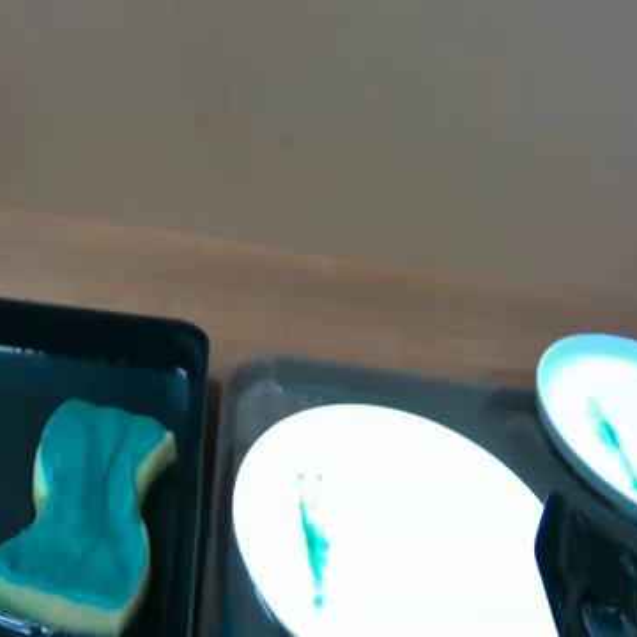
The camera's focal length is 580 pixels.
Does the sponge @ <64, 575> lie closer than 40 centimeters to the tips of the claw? Yes
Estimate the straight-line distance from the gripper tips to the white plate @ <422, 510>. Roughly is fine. Looks like 28 centimeters.
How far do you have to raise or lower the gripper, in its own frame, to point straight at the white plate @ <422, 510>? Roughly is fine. Go 18 centimeters down.
